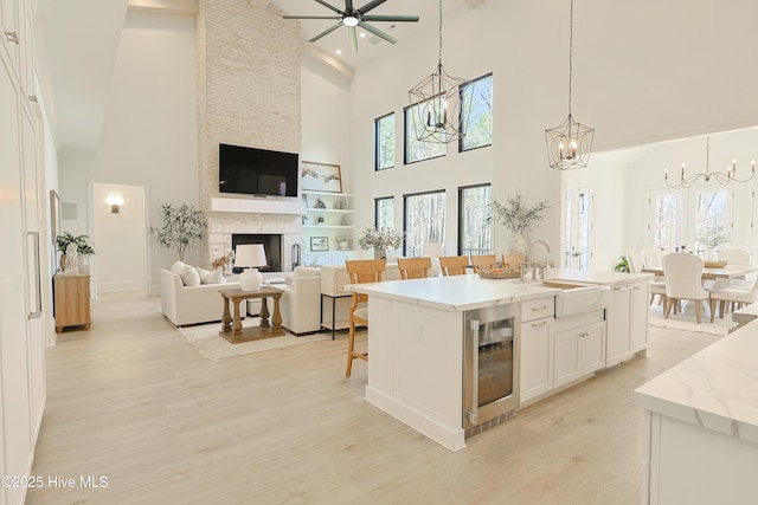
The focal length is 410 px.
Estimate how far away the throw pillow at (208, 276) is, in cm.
587.5
